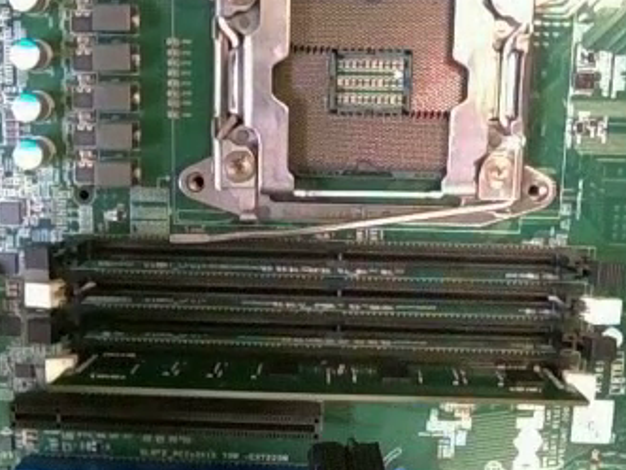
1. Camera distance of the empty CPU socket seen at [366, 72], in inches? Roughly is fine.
About 8 inches.
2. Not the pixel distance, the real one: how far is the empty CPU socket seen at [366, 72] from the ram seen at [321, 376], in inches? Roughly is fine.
About 3 inches.
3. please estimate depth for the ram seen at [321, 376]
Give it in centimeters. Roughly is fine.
About 20 centimeters.
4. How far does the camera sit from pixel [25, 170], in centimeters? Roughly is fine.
About 21 centimeters.
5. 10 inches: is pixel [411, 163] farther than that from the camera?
No.
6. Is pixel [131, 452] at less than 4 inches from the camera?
No.
